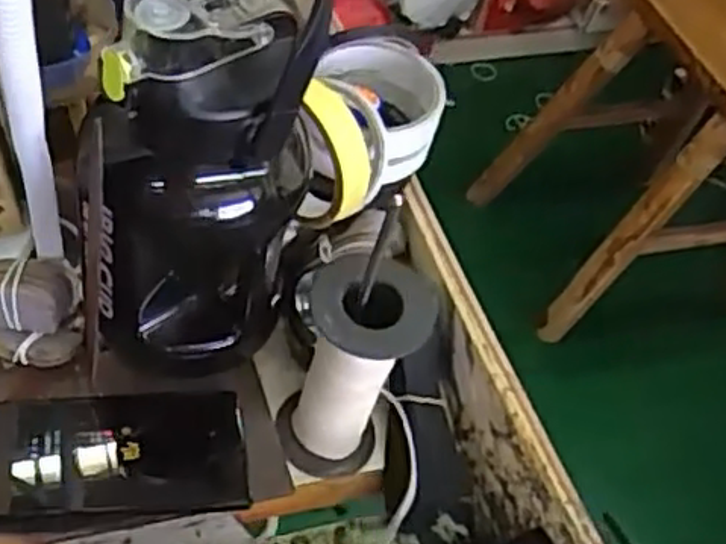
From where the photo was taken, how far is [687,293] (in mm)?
1787

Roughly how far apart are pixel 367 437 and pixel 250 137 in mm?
213

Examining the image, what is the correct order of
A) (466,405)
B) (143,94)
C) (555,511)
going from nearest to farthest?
(143,94) < (555,511) < (466,405)

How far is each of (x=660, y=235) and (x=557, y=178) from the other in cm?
32.8

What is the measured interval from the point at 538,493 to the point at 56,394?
0.274 meters

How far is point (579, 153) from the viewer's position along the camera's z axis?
1.825 meters

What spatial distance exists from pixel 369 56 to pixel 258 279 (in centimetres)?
16.8

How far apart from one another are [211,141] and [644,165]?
4.832 ft

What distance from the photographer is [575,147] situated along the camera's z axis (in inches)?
71.94

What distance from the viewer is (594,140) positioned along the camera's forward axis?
1.812 metres

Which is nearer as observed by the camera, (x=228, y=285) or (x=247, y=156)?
(x=247, y=156)

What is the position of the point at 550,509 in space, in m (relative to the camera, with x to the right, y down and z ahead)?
(0.092, 0.121, 0.484)

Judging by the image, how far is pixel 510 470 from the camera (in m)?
0.514

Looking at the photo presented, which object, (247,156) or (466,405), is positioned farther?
(466,405)

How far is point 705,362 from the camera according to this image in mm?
1732

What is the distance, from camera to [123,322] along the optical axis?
1.766ft

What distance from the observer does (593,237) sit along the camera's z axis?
5.543 feet

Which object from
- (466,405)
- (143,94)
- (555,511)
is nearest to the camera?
(143,94)

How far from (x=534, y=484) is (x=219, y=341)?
0.185 m

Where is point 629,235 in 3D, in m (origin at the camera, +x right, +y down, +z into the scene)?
(0.401, -0.058, 1.500)

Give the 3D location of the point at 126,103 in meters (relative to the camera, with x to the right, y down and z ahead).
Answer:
(-0.107, -0.076, 0.392)

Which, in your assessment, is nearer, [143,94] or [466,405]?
[143,94]

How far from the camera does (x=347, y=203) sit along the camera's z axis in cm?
53.3
